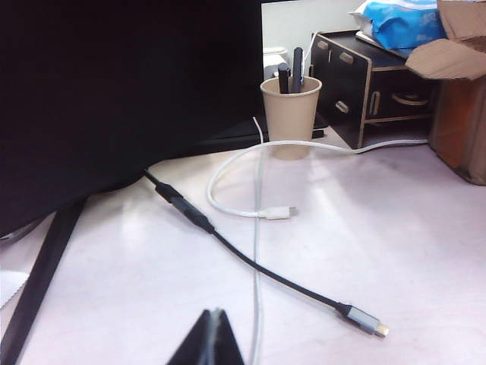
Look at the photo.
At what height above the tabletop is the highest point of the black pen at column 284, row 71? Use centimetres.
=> 12.2 centimetres.
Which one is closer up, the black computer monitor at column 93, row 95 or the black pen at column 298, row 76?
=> The black computer monitor.
